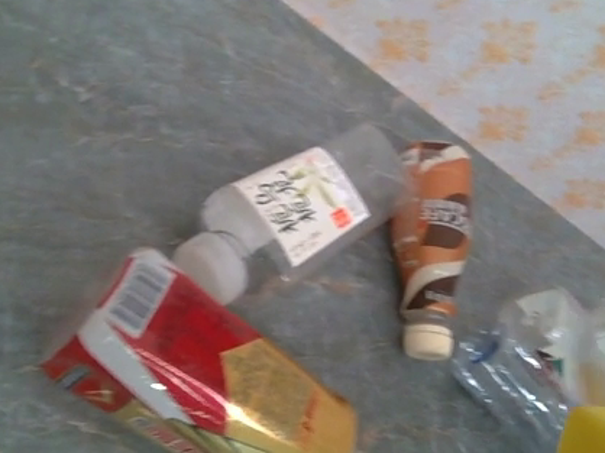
### Which is at less depth: the white-labelled bottle seen at (297,207) or the red-and-gold bottle seen at (210,403)?
The red-and-gold bottle.

### Is the distance from the camera to point (585,113) greater than the distance to point (362,157)?
Yes.

### Between point (233,243) and the brown-labelled bottle seen at (432,238), which is at greater depth?
The brown-labelled bottle seen at (432,238).

### What's farther from the viewpoint: point (339,19) or point (239,395)?
Point (339,19).

### checking depth order, point (514,235) or point (187,400) nearer the camera?
Point (187,400).

